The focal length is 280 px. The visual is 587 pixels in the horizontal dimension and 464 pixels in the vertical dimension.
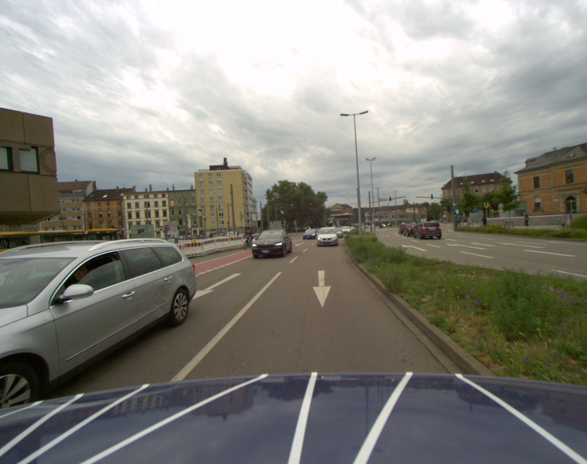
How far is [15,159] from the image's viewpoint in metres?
13.8

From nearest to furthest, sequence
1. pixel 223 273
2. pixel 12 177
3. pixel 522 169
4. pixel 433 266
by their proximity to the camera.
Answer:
1. pixel 433 266
2. pixel 223 273
3. pixel 12 177
4. pixel 522 169

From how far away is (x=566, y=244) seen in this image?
1649 cm

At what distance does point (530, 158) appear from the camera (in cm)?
5702

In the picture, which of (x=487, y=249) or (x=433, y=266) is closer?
(x=433, y=266)

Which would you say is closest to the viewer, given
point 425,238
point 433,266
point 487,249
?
point 433,266

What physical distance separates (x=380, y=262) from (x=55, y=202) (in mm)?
15780

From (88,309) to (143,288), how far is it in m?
1.06

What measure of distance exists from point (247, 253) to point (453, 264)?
14.2 meters

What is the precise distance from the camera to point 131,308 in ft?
12.3

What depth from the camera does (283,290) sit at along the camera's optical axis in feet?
25.8

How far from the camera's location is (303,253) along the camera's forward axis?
1891 centimetres

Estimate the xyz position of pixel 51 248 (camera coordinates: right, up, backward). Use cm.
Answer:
(-1716, -122, -2152)

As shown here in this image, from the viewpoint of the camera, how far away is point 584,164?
147 feet

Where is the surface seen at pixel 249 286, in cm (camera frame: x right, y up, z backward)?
(-131, -168, -872)

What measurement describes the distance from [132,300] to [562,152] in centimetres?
7427

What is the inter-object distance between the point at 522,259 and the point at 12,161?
22.8 meters

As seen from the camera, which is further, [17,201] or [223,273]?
[17,201]

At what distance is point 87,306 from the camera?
300cm

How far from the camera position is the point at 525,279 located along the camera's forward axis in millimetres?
7410

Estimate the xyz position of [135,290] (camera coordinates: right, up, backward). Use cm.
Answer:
(-208, -78, -393)

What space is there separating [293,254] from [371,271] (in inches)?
381
